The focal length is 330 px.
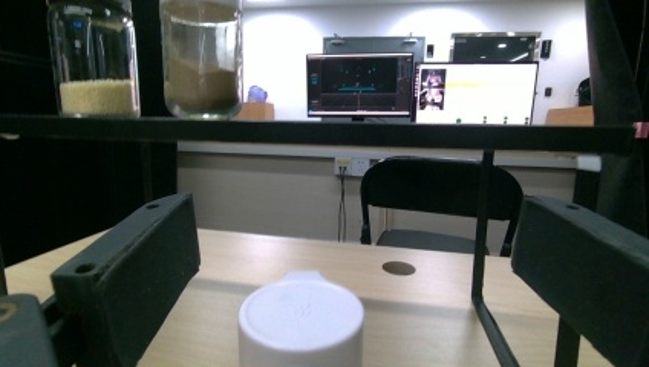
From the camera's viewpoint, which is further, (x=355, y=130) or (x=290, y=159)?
(x=290, y=159)

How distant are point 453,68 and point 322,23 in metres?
3.27

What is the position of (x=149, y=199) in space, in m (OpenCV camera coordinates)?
(-0.255, 0.026, 0.485)

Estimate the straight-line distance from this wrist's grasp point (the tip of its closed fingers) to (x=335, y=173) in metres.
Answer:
1.51

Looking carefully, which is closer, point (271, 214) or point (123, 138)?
point (123, 138)

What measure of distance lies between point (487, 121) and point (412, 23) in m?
3.10

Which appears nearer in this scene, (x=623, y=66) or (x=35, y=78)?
(x=623, y=66)

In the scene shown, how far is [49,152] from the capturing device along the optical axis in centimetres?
133.5

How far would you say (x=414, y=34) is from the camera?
168.27 inches

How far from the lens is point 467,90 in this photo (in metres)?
1.70

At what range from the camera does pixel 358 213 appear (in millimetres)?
1645

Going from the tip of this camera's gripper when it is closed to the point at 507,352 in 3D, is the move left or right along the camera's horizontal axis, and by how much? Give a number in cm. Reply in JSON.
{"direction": "right", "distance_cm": 16.6}

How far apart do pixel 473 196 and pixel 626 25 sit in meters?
0.80

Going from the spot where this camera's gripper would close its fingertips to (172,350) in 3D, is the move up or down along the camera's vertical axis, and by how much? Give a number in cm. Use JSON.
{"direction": "down", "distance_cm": 15.4}

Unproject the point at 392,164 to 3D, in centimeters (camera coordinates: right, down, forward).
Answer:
(18.9, -4.9, 91.4)

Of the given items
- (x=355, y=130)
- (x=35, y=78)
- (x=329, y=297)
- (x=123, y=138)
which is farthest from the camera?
(x=35, y=78)

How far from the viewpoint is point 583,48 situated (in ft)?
12.84

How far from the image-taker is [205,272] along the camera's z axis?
0.47 meters

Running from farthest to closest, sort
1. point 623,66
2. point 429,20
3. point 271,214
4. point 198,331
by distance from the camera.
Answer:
point 429,20, point 271,214, point 623,66, point 198,331

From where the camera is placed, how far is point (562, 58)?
3.97m

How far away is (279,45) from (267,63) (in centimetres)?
30.7

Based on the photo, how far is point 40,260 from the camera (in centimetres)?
50.3

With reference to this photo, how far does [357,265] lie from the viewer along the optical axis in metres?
0.51

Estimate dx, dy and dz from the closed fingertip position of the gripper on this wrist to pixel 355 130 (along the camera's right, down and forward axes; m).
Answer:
(0.012, -0.040, 0.102)

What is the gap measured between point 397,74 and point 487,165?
5.147 ft

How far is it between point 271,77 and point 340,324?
4930mm

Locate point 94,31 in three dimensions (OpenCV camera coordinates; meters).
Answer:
(-0.176, -0.116, 0.252)
